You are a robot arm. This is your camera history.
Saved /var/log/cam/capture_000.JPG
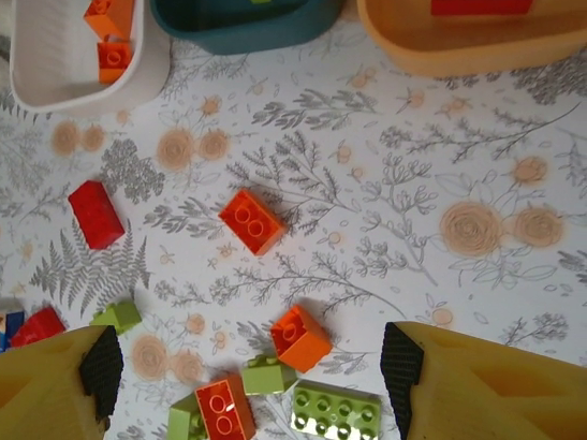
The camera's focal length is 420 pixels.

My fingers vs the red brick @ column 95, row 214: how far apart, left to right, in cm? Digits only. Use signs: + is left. 14.6
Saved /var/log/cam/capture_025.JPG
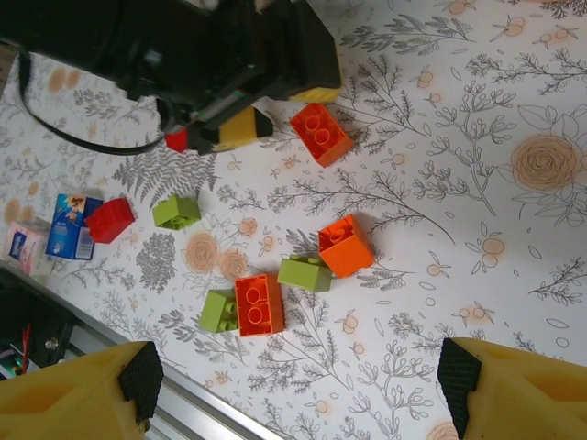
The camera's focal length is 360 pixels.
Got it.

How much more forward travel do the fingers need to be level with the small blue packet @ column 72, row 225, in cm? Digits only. 29.5
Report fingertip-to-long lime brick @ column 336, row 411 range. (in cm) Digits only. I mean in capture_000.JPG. 25.6
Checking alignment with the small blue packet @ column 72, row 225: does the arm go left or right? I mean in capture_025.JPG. left
